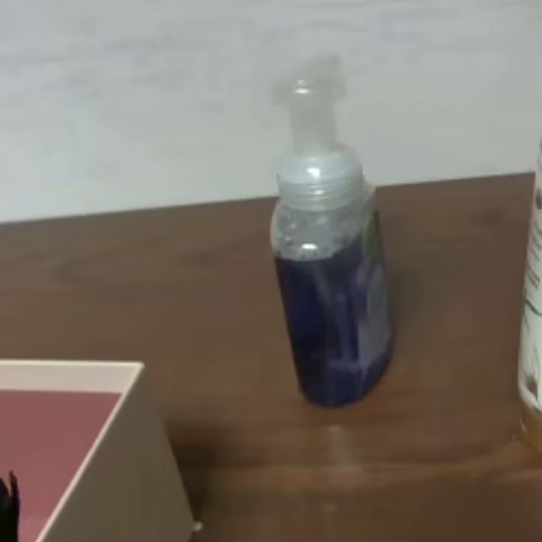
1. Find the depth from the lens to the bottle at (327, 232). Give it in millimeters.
326
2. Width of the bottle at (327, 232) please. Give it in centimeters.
5
